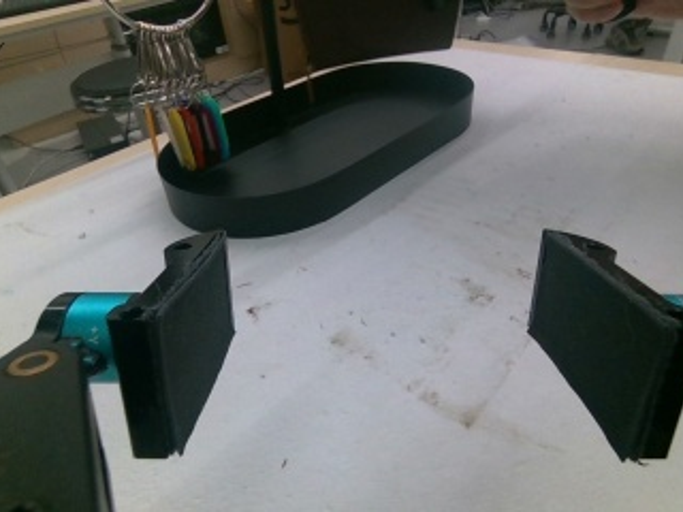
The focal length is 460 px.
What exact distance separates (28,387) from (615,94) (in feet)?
1.697

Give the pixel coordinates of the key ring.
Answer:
[182,101]

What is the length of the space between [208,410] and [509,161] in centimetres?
27.7

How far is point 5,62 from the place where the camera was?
1.465m

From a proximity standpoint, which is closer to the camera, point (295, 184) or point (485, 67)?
point (295, 184)

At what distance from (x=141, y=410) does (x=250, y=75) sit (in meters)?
2.852

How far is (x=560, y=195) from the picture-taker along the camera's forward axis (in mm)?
308

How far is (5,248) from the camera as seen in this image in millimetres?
310

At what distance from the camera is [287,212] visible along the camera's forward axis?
0.947 ft

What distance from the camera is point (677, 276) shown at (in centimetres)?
23.9

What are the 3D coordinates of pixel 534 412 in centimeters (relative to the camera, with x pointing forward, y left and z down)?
(18.4, -7.7, 6.3)

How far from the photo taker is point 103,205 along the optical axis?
34.7 cm

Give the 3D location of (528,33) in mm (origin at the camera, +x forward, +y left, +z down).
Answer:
(2760, -1119, -1337)

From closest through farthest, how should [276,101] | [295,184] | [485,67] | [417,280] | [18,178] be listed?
[417,280] < [295,184] < [276,101] < [485,67] < [18,178]

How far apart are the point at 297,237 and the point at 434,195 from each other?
10.0cm

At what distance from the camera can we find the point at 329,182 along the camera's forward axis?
292mm

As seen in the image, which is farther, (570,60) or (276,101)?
(570,60)

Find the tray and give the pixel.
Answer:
(316, 169)

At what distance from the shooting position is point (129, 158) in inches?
16.27
